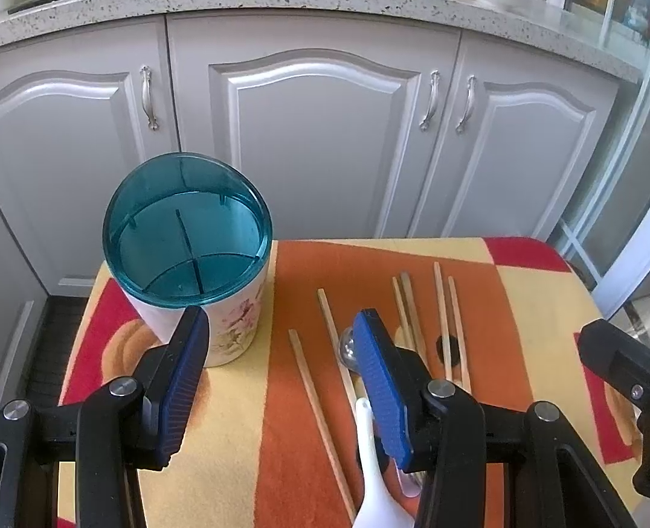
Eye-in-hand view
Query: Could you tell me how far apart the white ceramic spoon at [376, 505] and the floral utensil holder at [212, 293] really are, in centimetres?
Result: Close to 19.7 cm.
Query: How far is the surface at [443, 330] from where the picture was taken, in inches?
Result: About 13.9 in from the camera.
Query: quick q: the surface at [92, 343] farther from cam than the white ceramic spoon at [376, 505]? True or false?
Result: true
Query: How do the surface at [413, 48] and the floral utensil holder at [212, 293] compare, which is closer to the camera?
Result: That would be the floral utensil holder at [212, 293].
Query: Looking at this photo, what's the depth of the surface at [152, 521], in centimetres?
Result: That's 20.6 cm.
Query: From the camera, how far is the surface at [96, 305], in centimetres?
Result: The surface at [96, 305] sits about 32.4 cm away.
